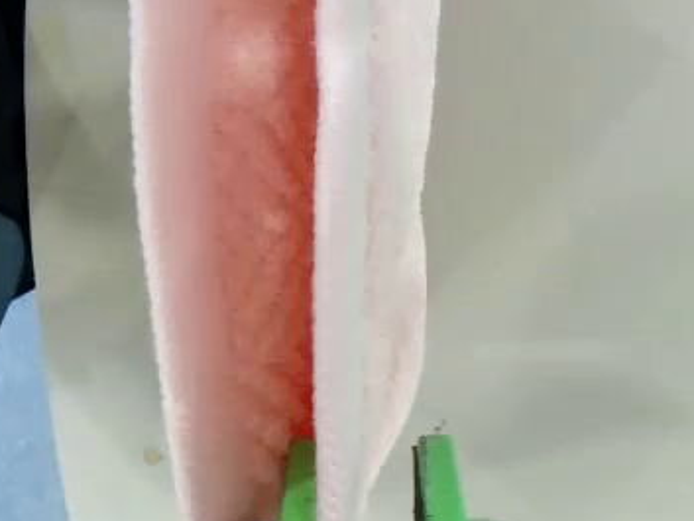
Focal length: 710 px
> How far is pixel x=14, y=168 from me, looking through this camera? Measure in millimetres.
540
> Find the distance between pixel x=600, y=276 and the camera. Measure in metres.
0.448
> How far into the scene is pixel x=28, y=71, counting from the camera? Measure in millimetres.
517
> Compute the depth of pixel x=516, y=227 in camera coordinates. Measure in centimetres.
45.6
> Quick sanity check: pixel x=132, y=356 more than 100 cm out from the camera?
No
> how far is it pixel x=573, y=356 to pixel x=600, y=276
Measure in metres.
0.059
